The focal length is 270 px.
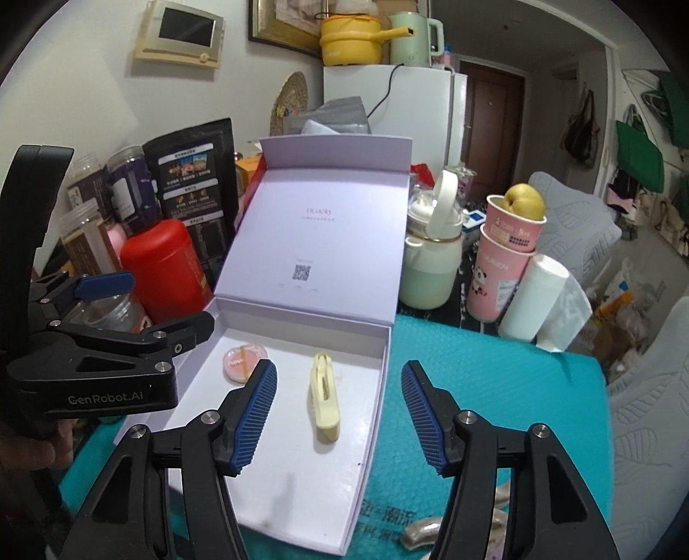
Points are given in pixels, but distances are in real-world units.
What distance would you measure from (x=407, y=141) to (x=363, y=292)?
8.24 inches

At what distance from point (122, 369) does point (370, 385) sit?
0.799 ft

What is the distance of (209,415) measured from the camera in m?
0.075

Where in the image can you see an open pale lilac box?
[370,405]

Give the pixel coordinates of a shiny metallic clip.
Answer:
(424, 534)

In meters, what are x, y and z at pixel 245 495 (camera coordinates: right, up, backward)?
(-0.085, -0.183, -0.179)

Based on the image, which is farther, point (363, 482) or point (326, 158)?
point (326, 158)

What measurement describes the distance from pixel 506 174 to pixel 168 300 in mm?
3977

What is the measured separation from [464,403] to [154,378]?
283mm

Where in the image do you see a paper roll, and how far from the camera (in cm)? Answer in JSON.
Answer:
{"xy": [534, 297], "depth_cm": 27.8}

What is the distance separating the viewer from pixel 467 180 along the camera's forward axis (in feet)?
2.032

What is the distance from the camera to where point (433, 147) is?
0.776 metres

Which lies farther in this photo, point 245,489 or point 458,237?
point 458,237

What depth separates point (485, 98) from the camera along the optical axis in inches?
92.48

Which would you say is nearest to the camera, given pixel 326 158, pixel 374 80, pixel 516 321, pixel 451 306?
pixel 516 321

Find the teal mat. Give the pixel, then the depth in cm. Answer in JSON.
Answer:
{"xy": [495, 388], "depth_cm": 25.8}

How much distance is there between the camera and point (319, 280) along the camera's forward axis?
29.7 centimetres

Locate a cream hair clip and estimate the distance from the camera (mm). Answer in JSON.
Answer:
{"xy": [325, 399], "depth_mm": 234}

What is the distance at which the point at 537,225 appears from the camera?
244mm

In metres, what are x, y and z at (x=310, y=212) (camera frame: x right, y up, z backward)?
(-0.038, 0.107, -0.334)

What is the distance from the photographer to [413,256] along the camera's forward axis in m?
0.324

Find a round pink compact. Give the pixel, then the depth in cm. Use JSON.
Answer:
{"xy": [244, 360], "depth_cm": 28.7}

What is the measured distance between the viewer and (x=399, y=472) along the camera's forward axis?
20.1 cm
